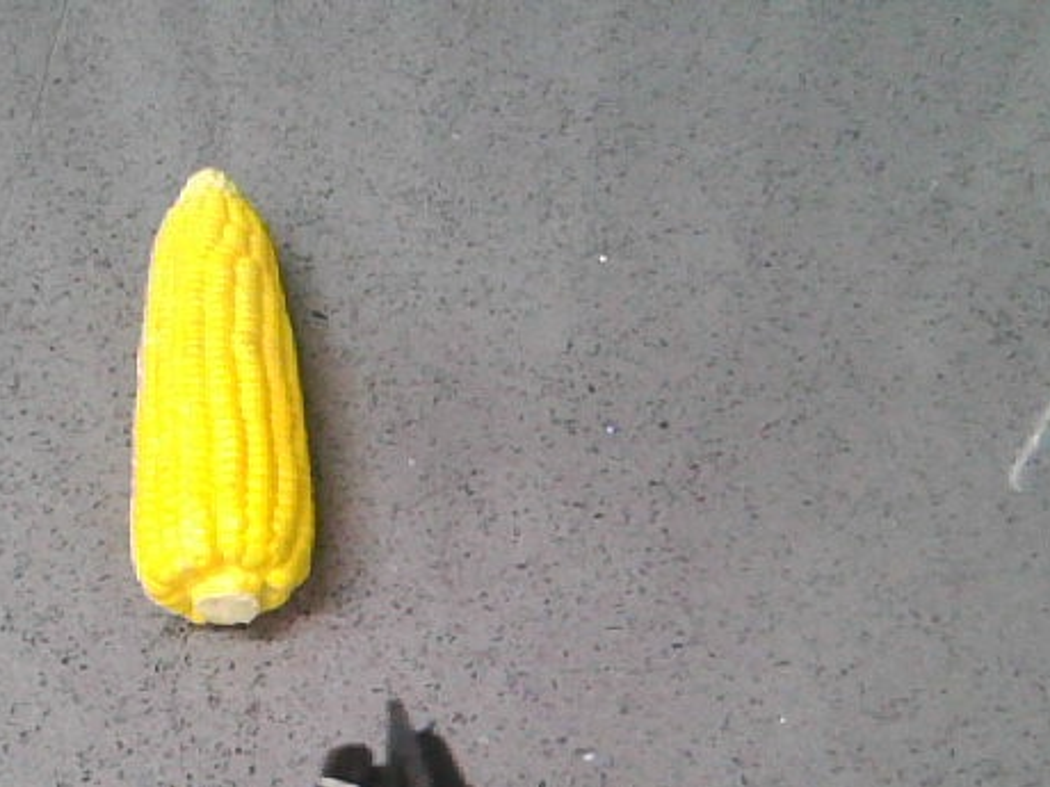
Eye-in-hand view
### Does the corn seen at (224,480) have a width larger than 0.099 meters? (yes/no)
no

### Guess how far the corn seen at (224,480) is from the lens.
30.5 centimeters

